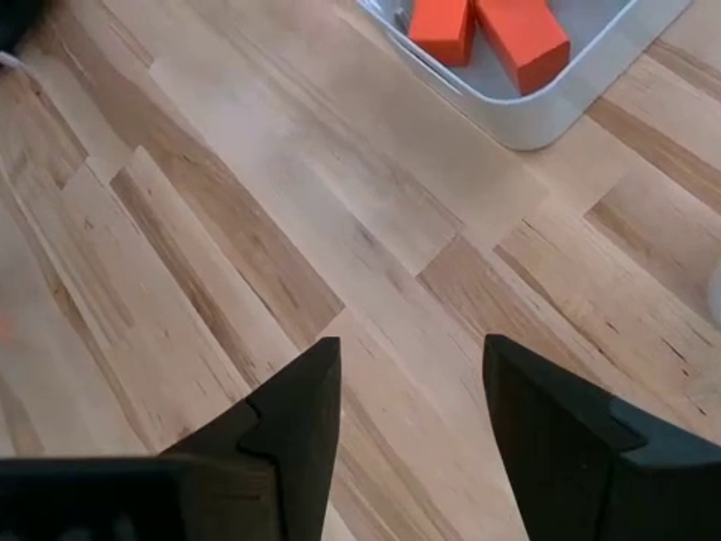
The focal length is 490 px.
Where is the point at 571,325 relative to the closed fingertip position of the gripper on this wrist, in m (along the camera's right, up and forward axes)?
(0.101, -0.011, 0.152)

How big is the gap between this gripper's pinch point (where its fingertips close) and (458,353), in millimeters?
181

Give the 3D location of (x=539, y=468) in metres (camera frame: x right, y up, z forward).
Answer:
(0.029, -0.032, 0.077)

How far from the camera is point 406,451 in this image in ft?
0.93

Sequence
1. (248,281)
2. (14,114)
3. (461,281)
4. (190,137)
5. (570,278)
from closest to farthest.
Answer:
1. (570,278)
2. (461,281)
3. (248,281)
4. (190,137)
5. (14,114)

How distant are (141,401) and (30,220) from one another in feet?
0.71

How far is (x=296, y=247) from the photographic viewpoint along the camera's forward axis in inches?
13.20

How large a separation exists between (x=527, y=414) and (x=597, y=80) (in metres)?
0.22

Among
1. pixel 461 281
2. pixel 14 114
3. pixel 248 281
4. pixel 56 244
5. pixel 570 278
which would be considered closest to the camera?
pixel 570 278

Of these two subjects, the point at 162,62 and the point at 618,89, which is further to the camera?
the point at 162,62

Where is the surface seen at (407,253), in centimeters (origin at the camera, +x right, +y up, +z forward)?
(3.0, 1.1, 30.4)

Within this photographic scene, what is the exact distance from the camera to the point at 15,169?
471mm

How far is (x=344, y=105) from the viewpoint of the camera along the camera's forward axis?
338 millimetres

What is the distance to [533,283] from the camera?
27.2cm

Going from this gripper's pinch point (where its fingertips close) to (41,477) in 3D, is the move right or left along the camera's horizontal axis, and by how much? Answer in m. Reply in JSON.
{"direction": "left", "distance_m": 0.036}

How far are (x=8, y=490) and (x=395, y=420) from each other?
26.9cm

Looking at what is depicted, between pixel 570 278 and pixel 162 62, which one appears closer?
pixel 570 278

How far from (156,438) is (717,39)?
0.43 metres

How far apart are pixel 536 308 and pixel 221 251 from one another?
0.731 feet

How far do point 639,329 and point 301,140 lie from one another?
0.24m

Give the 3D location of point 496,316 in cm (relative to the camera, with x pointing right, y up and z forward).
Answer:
(7.8, -2.6, 27.7)

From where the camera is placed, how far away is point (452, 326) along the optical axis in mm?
286

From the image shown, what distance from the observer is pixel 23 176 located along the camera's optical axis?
466 millimetres

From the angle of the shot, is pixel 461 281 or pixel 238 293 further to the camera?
pixel 238 293

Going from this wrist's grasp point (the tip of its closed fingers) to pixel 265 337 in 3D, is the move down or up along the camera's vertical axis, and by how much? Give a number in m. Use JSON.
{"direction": "down", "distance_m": 0.027}

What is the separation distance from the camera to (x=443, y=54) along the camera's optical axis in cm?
29.1

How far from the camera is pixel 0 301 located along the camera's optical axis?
1.477ft
